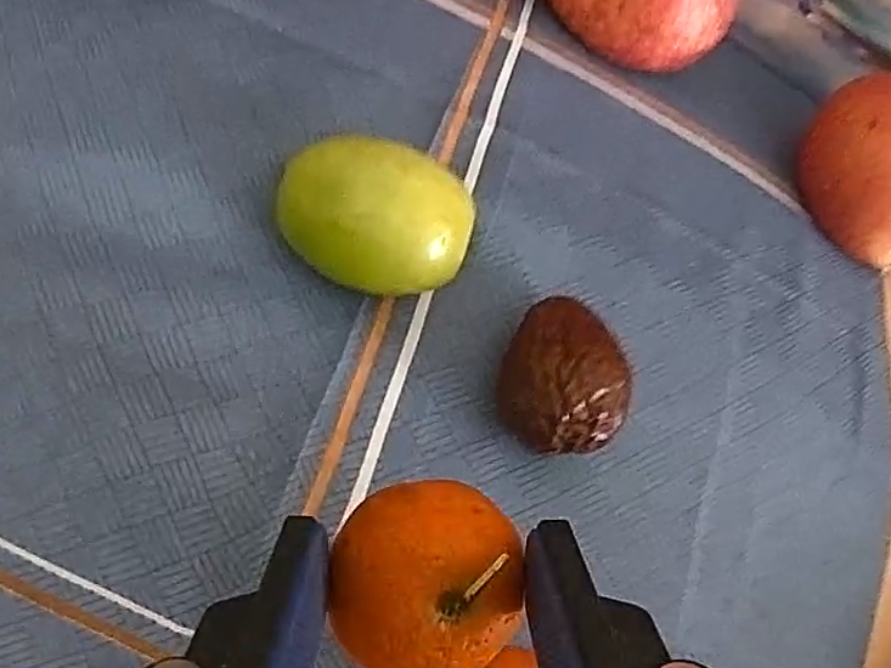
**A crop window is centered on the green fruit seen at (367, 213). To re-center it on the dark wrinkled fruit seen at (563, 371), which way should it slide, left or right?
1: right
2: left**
1

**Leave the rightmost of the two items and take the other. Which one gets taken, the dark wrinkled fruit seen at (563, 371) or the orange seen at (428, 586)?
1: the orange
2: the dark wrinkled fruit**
1

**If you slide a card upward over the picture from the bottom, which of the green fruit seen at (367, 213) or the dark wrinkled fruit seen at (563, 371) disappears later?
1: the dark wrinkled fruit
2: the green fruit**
2

